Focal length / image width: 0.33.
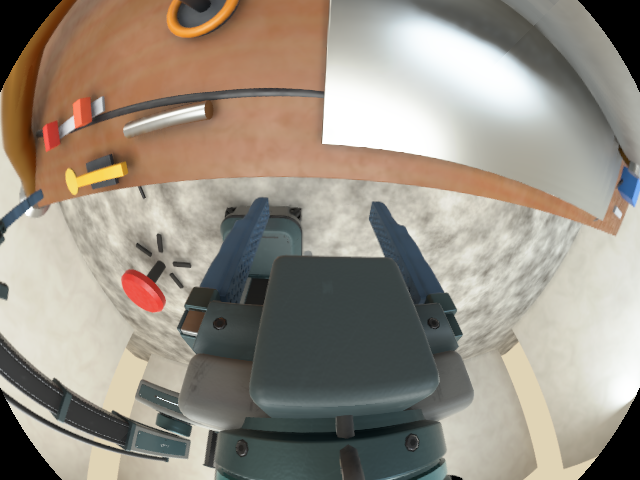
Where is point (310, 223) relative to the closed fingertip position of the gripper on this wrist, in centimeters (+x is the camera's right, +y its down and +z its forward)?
(-6.1, -8.0, 118.0)

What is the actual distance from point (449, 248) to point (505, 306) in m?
1.999

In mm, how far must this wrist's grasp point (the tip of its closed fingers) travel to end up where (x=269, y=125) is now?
164

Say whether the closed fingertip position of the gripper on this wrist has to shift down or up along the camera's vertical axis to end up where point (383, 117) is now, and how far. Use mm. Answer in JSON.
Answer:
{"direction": "up", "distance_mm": 134}

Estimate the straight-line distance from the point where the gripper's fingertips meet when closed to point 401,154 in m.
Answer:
0.184

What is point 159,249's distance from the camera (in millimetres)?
1388

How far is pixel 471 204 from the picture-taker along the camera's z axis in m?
1.269

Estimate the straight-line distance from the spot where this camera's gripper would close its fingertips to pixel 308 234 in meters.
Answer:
1.230

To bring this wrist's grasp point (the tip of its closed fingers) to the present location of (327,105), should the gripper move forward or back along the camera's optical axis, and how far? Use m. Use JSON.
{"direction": "forward", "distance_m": 0.061}

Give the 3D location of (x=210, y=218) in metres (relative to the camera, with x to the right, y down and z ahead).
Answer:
(-0.741, -0.146, 1.303)

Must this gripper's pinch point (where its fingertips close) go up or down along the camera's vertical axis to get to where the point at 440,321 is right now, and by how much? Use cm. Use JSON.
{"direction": "down", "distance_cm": 5.2}

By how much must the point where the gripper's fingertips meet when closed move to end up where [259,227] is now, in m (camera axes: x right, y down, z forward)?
(-0.040, 0.017, -0.031)

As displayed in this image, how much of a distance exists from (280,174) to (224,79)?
0.162 meters

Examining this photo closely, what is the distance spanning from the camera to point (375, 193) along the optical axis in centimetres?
123.5

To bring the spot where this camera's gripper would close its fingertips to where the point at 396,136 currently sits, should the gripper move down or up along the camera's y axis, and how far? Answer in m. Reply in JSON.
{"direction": "up", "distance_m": 0.114}

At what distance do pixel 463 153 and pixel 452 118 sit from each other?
0.193ft

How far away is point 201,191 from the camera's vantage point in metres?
1.189

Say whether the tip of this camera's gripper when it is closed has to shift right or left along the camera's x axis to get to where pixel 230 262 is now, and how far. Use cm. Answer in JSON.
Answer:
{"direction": "left", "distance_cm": 4.2}

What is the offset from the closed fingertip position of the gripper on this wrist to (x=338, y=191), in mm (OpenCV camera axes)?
(109, -261, 1060)

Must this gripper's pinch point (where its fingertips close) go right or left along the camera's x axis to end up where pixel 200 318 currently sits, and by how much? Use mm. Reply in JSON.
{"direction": "left", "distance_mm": 43}
